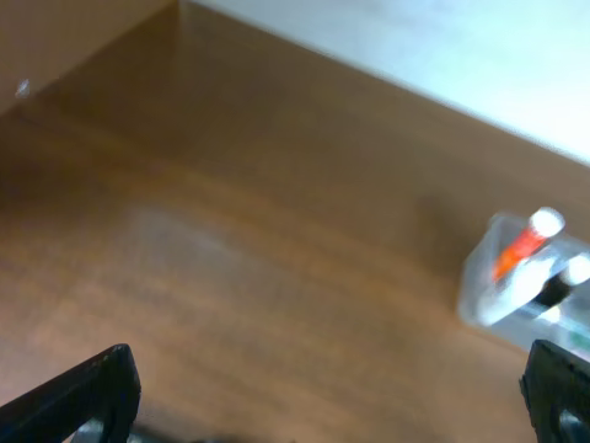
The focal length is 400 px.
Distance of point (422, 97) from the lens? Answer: Estimated at 797 millimetres.
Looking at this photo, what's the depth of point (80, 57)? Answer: Roughly 694 millimetres.
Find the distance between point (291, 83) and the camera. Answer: It's 754 millimetres away.
